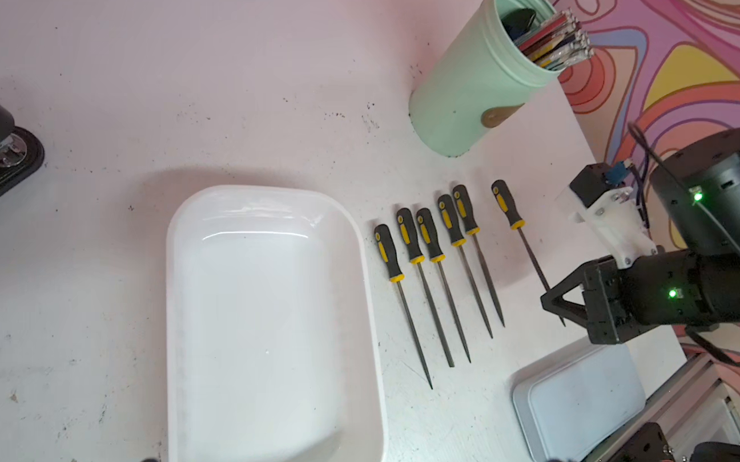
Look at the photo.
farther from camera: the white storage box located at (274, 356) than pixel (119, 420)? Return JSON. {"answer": true}
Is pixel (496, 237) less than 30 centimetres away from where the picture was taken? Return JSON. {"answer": false}
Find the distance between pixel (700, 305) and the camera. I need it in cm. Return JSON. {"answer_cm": 30.9}
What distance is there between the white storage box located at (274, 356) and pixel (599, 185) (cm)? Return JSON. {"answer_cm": 33.8}
